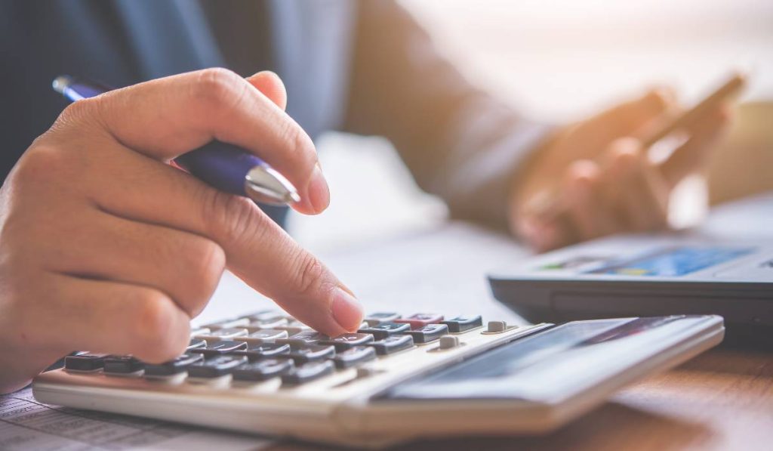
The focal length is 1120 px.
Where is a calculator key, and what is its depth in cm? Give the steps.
Location: (263, 369)
Edges: (233, 375), (294, 364)
Apparent size = sqrt((294 - 233)^2 + (375 - 364)^2) = 62 px
Physical size: about 1.8 cm
Distance from the camera = focal length * physical size / apparent size = 1120 * 1.8 / 62 = 32.5 cm
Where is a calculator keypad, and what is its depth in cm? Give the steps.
Location: (287, 351)
Edges: (68, 369), (482, 332)
Apparent size = sqrt((482 - 68)^2 + (369 - 332)^2) = 416 px
Physical size: about 12.9 cm
Distance from the camera = focal length * physical size / apparent size = 1120 * 12.9 / 416 = 34.7 cm
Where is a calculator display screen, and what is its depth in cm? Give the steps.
Location: (546, 360)
Edges: (380, 397), (704, 319)
Apparent size = sqrt((704 - 380)^2 + (397 - 319)^2) = 333 px
Physical size: about 9.1 cm
Distance from the camera = focal length * physical size / apparent size = 1120 * 9.1 / 333 = 30.6 cm
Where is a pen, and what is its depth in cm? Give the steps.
Location: (210, 159)
Edges: (54, 79), (297, 200)
Apparent size = sqrt((297 - 54)^2 + (200 - 79)^2) = 271 px
Physical size: about 8.4 cm
Distance from the camera = focal length * physical size / apparent size = 1120 * 8.4 / 271 = 34.7 cm
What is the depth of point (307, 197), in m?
0.36
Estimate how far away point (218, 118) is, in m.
0.34
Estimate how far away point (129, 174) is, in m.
0.35
